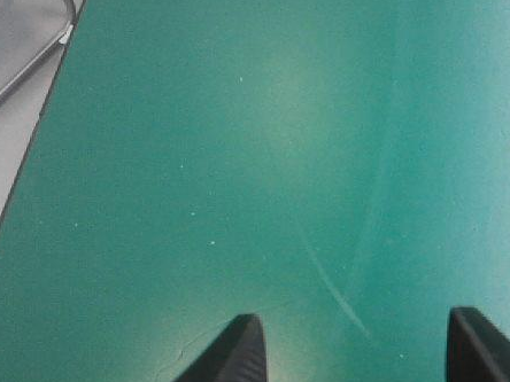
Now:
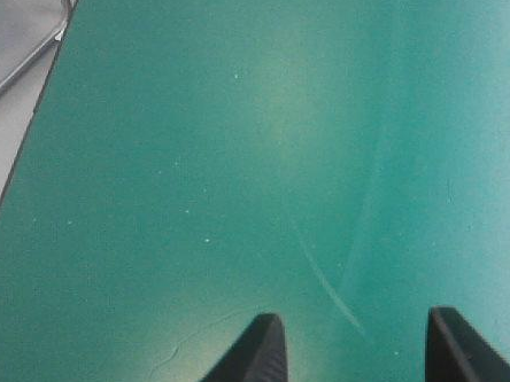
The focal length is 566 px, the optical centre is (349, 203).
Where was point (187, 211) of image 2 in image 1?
[192, 213]
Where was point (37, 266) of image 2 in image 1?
[42, 269]
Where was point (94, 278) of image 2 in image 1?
[99, 280]
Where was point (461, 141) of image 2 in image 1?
[465, 144]
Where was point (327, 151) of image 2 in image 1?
[332, 154]
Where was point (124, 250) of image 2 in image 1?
[129, 252]
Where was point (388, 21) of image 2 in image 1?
[393, 23]
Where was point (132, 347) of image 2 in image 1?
[137, 349]
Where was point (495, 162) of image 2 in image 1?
[500, 164]
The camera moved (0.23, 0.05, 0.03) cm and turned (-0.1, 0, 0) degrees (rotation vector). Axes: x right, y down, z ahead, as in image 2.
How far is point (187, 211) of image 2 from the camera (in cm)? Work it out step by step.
In image 1: (192, 213)
Lens distortion: small
With the camera's turn undone = (192, 213) rotated by (0.1, 0, 0) degrees = (192, 212)
Disparity in x = 192 - 187 = 5 px, too small to triangulate
Depth by eye ~ 28.6 cm
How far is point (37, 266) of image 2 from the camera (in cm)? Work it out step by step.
In image 1: (42, 269)
Lens distortion: small
With the camera's turn undone = (42, 269) rotated by (0.1, 0, 0) degrees = (42, 268)
Disparity in x = 42 - 37 = 5 px, too small to triangulate
Depth by eye ~ 29.1 cm
